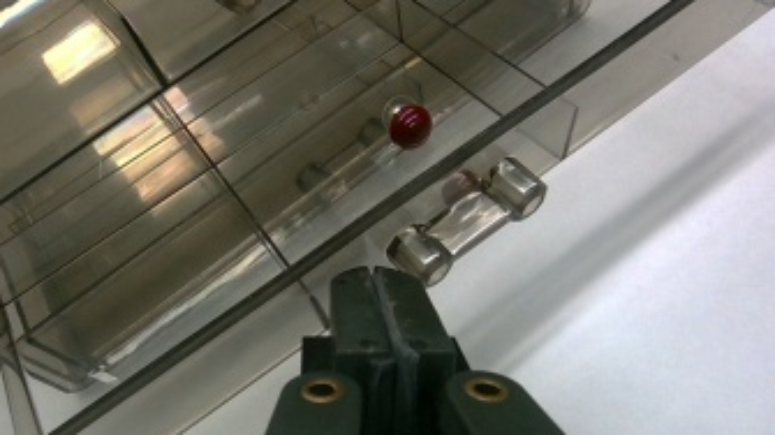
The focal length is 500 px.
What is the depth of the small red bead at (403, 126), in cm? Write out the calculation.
Actual span ≈ 1.5 cm
Opposite edges: (389, 126), (431, 126)
Span in the image = 431 - 389 = 42 px
Depth = focal length * actual span / span in the image = 500 * 1.5 / 42 = 17.9 cm
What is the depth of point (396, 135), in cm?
17.8
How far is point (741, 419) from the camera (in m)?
0.119
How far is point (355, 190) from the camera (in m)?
0.181
